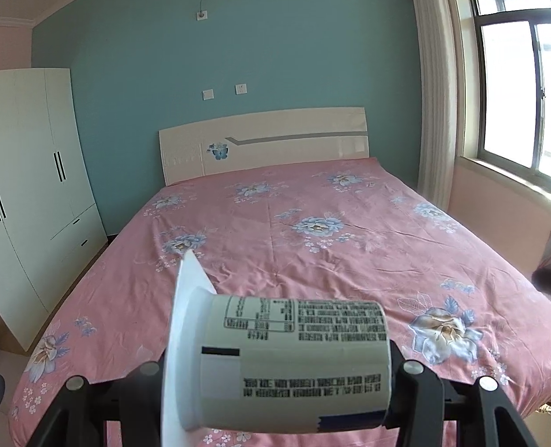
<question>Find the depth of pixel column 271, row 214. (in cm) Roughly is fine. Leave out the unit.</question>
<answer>140</answer>
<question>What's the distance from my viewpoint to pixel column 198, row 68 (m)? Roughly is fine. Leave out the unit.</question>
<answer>2.00</answer>
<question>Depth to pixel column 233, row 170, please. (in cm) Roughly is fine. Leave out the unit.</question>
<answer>229</answer>
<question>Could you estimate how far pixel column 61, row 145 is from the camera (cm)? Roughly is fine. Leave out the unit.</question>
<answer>183</answer>
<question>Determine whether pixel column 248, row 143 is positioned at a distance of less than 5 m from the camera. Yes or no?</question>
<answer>yes</answer>
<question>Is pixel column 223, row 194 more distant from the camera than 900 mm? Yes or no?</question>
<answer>yes</answer>
